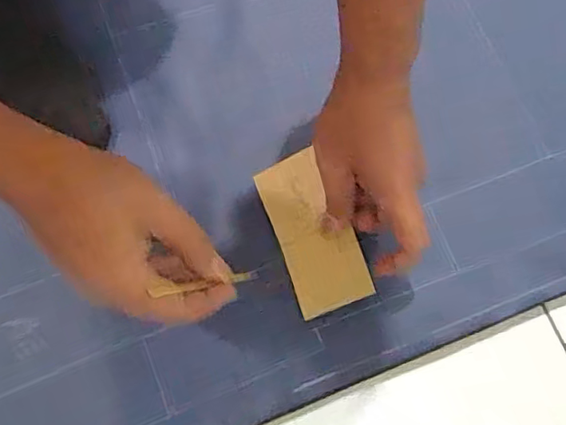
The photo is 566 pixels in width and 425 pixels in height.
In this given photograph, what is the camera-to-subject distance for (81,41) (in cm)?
49.5

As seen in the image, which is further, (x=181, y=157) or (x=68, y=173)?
(x=181, y=157)

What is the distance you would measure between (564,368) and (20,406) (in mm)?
431

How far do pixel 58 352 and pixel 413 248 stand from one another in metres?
0.30

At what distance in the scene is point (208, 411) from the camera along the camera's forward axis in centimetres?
41.8

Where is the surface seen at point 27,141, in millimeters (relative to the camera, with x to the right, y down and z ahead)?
(-131, -36, 302)

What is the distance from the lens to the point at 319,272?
41.8cm

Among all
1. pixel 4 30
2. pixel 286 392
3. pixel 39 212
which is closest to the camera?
pixel 39 212

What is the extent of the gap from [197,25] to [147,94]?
8.7 cm

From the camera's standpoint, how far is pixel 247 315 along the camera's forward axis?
433mm

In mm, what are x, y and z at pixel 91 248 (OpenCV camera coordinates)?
(-101, 20, 305)

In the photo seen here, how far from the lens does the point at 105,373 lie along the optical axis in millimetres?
444

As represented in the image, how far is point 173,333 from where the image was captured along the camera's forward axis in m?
0.43

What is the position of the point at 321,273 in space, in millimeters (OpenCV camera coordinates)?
(29, 46, 417)

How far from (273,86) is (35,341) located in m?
0.29

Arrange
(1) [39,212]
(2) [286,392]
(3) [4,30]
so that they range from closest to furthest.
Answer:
1. (1) [39,212]
2. (2) [286,392]
3. (3) [4,30]

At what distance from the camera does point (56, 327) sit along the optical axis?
0.48 meters

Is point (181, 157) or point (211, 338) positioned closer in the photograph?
point (211, 338)

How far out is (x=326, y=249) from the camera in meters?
0.42

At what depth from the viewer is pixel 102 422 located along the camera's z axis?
0.43 m

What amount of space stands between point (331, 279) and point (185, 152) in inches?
6.59

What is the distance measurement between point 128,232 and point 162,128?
0.622ft

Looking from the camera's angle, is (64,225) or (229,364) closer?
(64,225)
